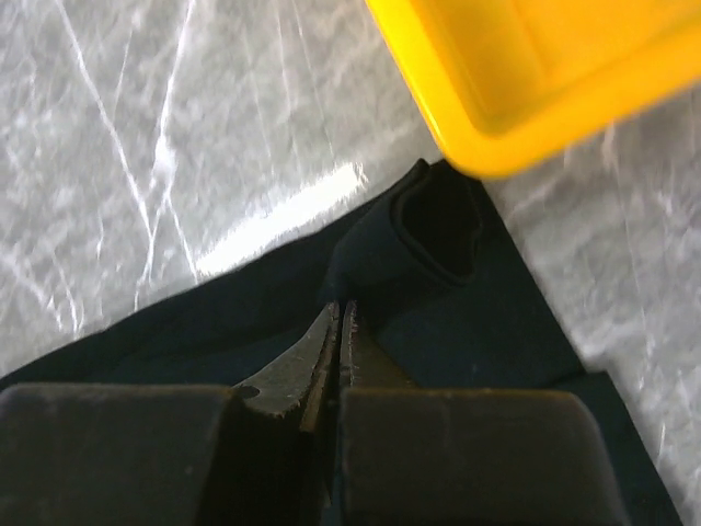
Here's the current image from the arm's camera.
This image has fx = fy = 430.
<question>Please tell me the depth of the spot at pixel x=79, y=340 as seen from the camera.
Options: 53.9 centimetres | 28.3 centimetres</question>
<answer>28.3 centimetres</answer>
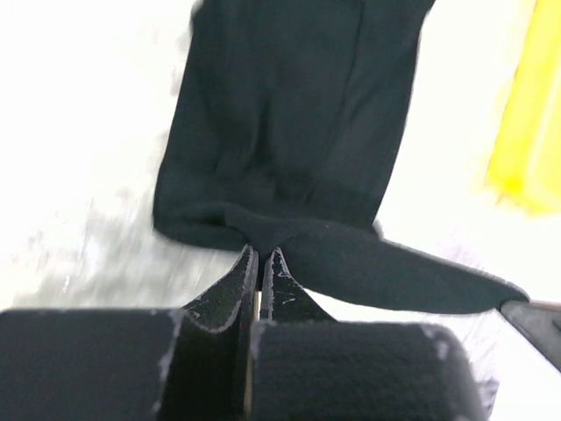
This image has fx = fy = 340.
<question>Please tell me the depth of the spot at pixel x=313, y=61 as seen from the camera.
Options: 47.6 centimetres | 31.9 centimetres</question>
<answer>31.9 centimetres</answer>
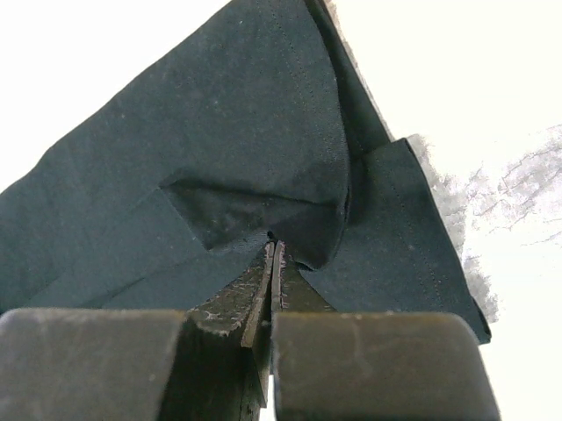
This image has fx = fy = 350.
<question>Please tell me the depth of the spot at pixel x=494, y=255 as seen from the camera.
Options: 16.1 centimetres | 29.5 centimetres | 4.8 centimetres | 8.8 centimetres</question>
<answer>16.1 centimetres</answer>
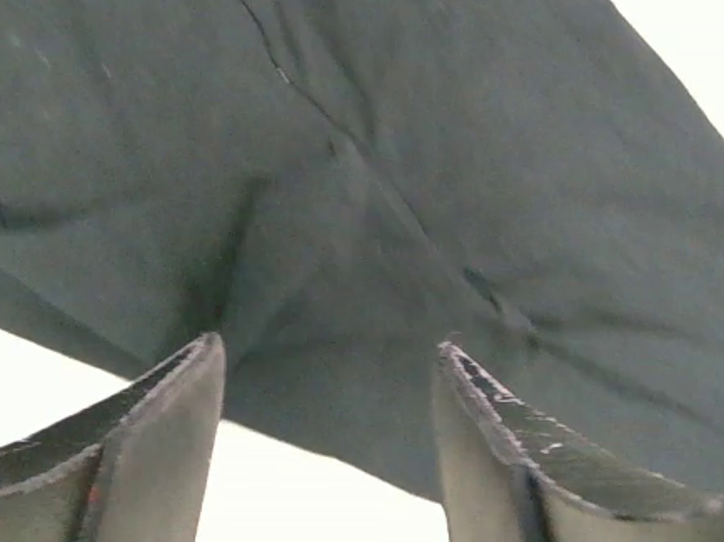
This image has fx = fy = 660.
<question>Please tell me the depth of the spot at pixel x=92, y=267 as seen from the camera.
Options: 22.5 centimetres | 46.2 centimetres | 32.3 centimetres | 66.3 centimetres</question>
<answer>22.5 centimetres</answer>
